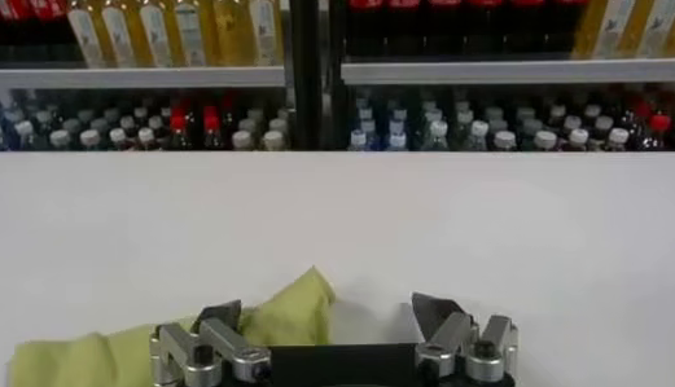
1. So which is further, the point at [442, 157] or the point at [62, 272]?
the point at [442, 157]
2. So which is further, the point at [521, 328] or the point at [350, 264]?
the point at [350, 264]
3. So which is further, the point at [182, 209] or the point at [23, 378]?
the point at [182, 209]
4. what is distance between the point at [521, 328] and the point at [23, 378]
24.0 cm
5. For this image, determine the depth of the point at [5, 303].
23.1 cm
